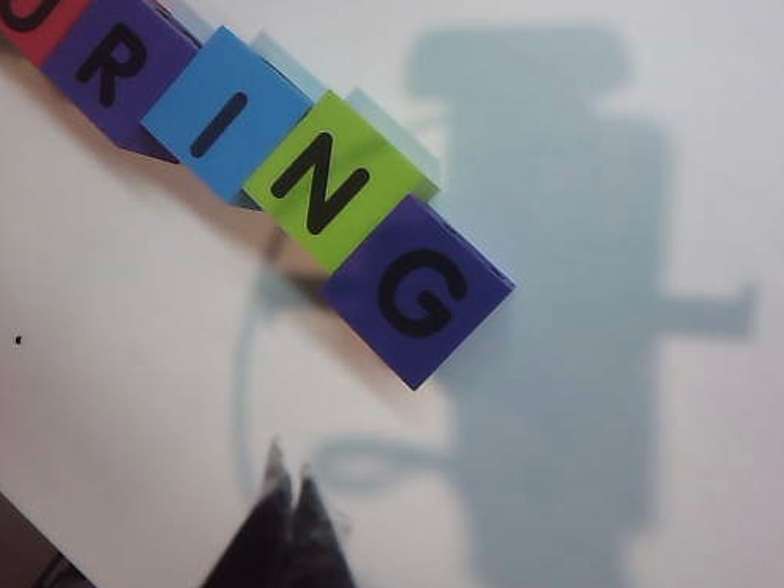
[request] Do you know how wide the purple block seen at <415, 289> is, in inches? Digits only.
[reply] 1.9
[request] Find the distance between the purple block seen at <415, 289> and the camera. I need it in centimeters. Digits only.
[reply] 25.4
